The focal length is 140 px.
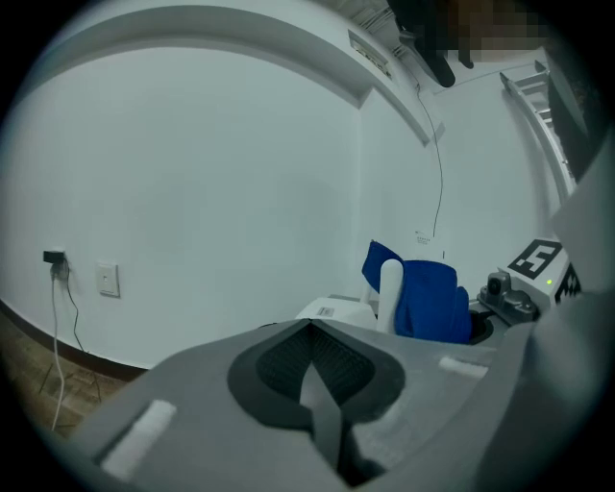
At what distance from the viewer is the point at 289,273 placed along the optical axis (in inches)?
18.61

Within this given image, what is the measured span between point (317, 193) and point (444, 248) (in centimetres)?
89.1

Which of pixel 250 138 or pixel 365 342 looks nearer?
pixel 365 342

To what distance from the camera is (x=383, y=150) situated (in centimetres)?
57.7

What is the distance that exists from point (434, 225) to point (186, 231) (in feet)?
3.982

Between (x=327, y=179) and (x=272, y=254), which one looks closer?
(x=272, y=254)

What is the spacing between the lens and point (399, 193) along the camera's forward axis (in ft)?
2.070

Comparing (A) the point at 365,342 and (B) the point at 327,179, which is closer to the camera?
(A) the point at 365,342

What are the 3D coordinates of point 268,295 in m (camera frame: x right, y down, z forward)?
(-0.129, 0.158, 0.438)

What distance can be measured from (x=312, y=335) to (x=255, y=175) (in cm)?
44.9

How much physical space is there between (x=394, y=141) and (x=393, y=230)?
1.676 ft

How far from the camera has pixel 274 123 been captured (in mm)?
420

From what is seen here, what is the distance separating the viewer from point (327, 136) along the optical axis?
529mm

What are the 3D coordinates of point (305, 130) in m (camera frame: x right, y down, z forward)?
(-0.016, -0.453, 0.479)

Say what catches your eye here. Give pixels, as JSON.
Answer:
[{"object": "cloth", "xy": [430, 300]}, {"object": "router", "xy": [333, 310]}]

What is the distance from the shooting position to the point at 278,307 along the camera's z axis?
1.493 feet

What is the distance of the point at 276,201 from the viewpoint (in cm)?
44.1

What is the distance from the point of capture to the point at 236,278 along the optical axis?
39.0 centimetres
